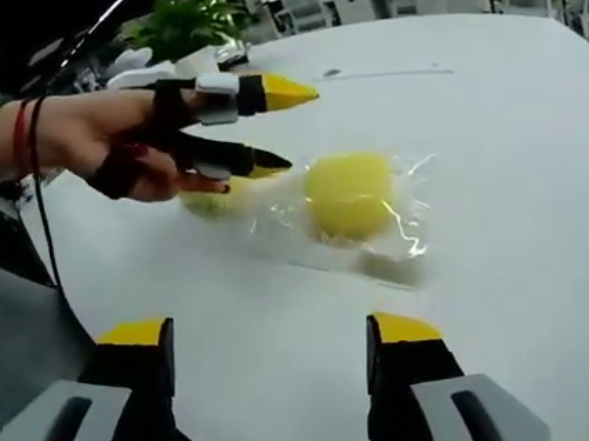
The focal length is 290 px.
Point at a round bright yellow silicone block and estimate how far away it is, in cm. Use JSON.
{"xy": [348, 189], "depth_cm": 22.0}
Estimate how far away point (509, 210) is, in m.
0.179
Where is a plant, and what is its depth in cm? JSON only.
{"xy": [186, 25], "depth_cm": 69.4}
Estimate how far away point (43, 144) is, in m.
0.162
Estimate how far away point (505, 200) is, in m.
0.188
